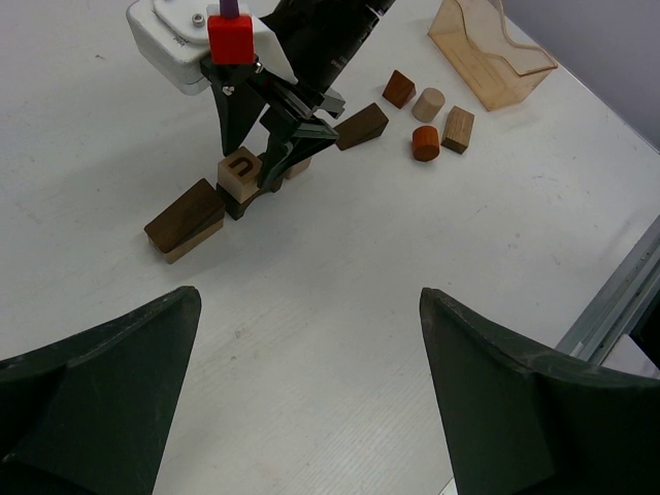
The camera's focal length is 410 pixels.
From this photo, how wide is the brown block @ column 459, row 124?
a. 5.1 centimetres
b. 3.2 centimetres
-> b. 3.2 centimetres
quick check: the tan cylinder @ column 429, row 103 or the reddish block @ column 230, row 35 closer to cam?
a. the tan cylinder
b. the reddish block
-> b. the reddish block
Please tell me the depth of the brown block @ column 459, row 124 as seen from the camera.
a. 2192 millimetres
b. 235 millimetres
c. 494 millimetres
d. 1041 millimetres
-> c. 494 millimetres
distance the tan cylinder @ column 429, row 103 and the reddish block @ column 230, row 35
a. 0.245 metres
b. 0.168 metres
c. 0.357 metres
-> c. 0.357 metres
